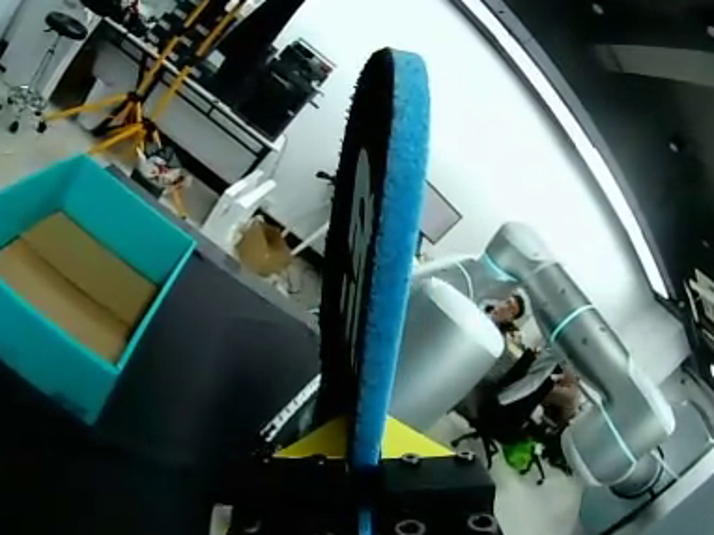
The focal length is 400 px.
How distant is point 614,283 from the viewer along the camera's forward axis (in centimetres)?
387.5

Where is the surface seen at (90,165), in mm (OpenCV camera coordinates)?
(-500, -188, 600)

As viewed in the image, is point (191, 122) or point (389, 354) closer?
point (389, 354)

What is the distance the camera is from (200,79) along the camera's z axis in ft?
7.637

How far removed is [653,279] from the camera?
141.80 inches

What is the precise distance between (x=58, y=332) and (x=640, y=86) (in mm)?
3833

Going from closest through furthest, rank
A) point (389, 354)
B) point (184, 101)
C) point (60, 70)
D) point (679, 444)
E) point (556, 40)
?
point (389, 354)
point (679, 444)
point (60, 70)
point (556, 40)
point (184, 101)

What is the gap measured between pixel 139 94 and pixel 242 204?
3.573 ft

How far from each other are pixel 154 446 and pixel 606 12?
11.515 feet

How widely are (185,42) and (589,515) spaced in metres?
3.032

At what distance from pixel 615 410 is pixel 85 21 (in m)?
3.072

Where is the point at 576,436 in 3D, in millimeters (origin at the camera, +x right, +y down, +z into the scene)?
(337, 263, 502)

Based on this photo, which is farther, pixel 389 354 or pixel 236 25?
pixel 236 25

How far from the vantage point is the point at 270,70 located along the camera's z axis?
2.381 m

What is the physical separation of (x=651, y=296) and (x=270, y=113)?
4840 millimetres

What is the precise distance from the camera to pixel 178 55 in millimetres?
2197

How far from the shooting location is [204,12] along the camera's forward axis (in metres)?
2.032

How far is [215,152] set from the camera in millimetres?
2980

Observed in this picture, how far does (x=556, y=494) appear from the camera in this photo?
11.320 ft

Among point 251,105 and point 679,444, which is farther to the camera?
point 251,105

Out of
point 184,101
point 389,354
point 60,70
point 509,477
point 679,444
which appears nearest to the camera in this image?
point 389,354

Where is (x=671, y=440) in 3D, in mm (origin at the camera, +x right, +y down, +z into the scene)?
(628, 351, 547)

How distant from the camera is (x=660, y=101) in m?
2.471
